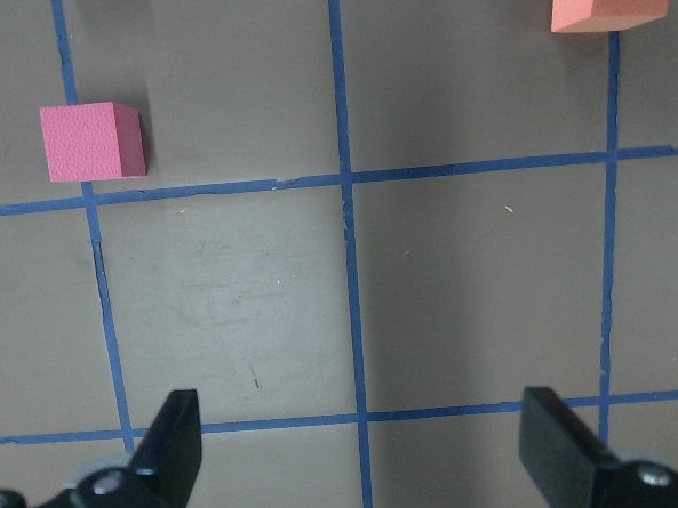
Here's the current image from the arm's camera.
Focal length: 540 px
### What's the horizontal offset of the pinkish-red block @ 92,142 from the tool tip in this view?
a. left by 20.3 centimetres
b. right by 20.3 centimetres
a

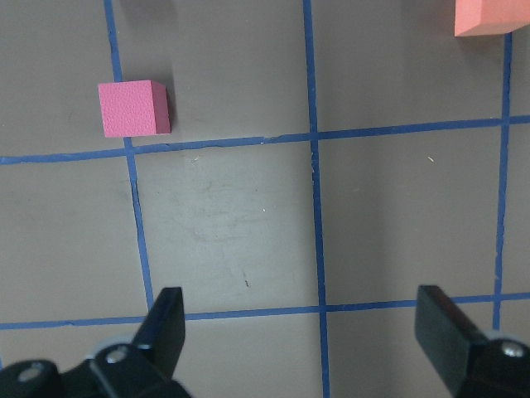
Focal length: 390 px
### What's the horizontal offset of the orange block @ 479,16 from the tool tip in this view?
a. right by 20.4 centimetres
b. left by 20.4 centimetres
a

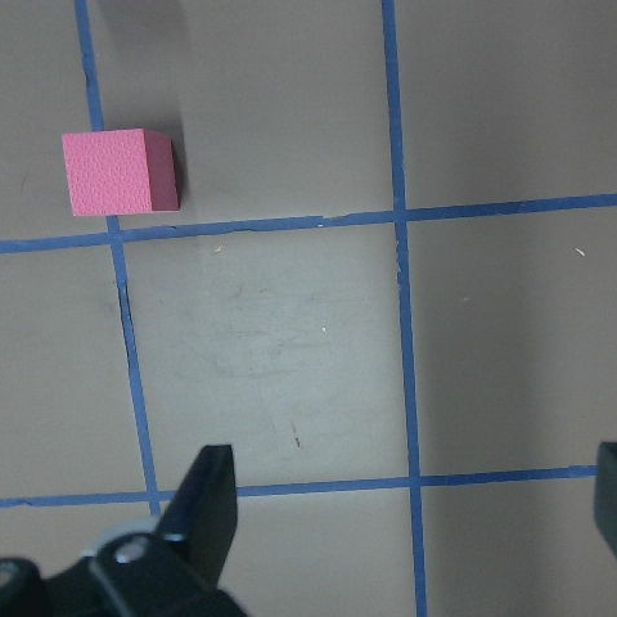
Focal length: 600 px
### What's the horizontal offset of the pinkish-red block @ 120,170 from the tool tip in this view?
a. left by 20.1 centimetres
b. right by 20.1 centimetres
a

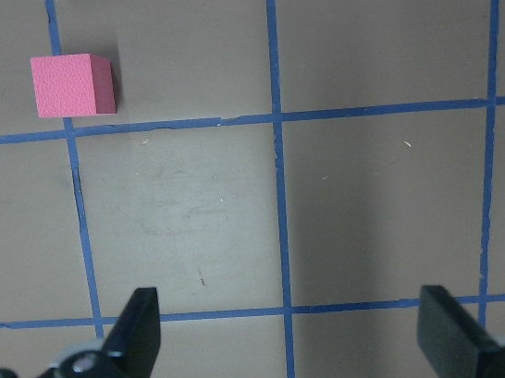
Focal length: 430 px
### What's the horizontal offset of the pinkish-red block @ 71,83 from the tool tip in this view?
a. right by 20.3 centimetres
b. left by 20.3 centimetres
b

